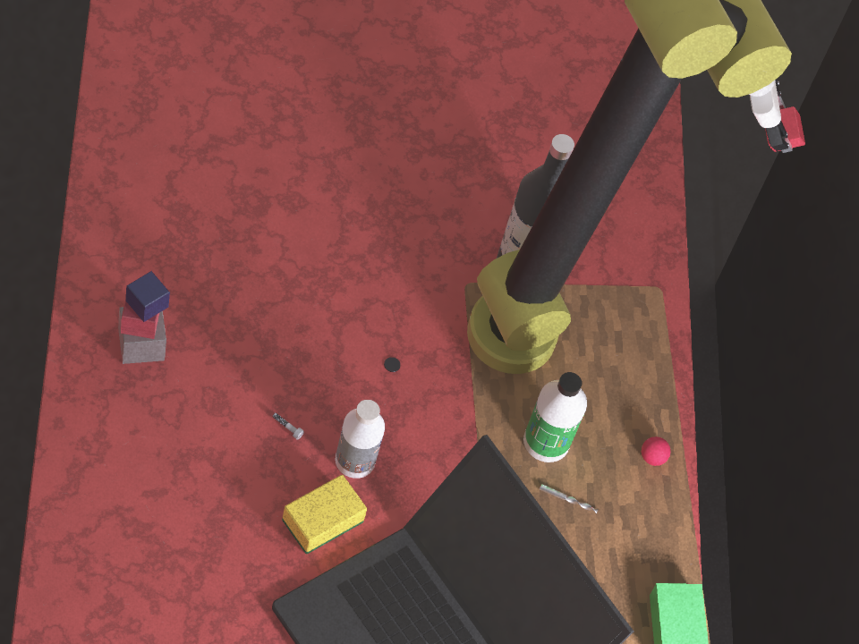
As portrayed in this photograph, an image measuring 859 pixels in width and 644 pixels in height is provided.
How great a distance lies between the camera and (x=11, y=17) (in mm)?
4560

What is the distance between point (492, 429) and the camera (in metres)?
3.153

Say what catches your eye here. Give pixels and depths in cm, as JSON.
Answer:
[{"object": "block", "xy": [148, 296], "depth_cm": 301.7}, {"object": "coin", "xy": [392, 364], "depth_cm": 318.1}]

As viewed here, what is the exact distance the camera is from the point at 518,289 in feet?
10.123

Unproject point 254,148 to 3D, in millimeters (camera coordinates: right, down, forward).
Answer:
(-252, -250, 3333)

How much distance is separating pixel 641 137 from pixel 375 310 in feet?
1.880

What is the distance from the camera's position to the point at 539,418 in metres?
3.067

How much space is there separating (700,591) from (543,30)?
956mm

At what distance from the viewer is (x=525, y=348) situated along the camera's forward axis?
3159 mm

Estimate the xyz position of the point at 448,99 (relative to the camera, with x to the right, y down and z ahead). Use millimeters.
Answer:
(29, -330, 3429)

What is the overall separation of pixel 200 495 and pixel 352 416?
231 mm

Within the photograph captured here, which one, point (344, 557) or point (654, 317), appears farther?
point (654, 317)

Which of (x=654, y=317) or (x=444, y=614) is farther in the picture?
(x=654, y=317)

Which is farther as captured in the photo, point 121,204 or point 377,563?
point 121,204

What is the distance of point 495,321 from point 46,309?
1.344 m

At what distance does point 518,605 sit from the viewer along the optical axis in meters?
2.936

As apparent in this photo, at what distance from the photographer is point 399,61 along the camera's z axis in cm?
345.3

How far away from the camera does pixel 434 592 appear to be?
9.851 ft
